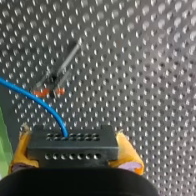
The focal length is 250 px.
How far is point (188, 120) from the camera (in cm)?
39.7
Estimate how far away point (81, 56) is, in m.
0.382
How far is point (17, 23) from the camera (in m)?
0.380
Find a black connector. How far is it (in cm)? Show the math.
Position in the image: (74, 142)
Edge pixels: (28, 146), (117, 146)
Size in the image = 117 − 28 = 89 px
Real size ≈ 4.1 cm
Depth = focal length × real size / size in the image = 250 × 4.1 / 89 = 11.5 cm
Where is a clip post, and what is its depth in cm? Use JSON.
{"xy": [58, 77], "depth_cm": 26.8}
